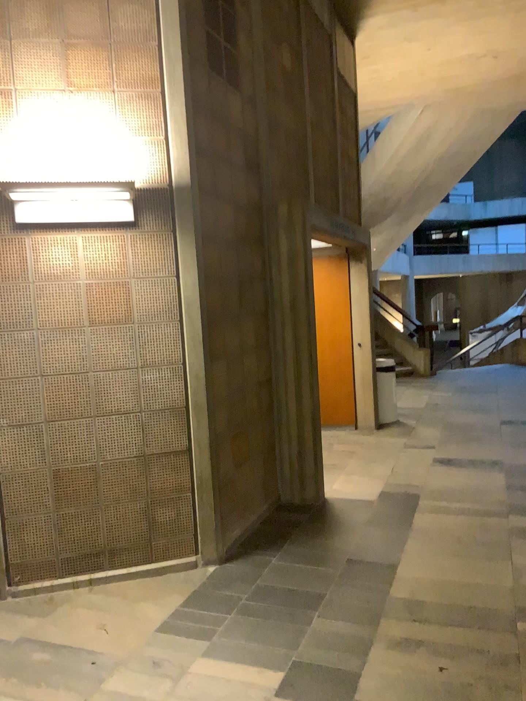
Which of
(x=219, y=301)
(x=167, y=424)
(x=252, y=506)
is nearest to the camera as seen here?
(x=167, y=424)

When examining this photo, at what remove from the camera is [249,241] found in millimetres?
4160

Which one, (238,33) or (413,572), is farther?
(238,33)

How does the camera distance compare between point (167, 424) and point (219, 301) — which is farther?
point (219, 301)

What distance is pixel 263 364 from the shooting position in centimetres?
439

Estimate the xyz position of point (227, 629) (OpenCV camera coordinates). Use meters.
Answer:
(-0.16, 1.34, 2.72)

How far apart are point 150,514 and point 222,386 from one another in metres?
0.87

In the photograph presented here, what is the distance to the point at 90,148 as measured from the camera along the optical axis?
3152mm

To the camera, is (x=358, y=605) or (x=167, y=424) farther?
(x=167, y=424)

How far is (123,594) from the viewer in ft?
10.2

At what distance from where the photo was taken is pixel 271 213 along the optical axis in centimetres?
444

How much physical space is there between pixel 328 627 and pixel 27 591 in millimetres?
1630

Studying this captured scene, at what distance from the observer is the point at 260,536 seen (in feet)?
12.4

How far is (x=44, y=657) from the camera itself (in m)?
2.58

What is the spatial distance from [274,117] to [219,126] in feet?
3.84

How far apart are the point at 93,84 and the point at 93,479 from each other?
7.06 ft

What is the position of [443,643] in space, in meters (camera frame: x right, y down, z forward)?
(0.79, 1.30, 2.53)

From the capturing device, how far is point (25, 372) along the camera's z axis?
10.3 ft

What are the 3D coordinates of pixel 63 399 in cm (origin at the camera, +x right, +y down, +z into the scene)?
(-109, 31, 320)

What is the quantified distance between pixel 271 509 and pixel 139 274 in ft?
6.65

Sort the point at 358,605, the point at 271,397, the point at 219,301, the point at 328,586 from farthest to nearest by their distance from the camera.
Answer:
the point at 271,397
the point at 219,301
the point at 328,586
the point at 358,605

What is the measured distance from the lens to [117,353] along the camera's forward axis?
3262 millimetres

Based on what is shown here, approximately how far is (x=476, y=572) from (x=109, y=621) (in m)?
1.92
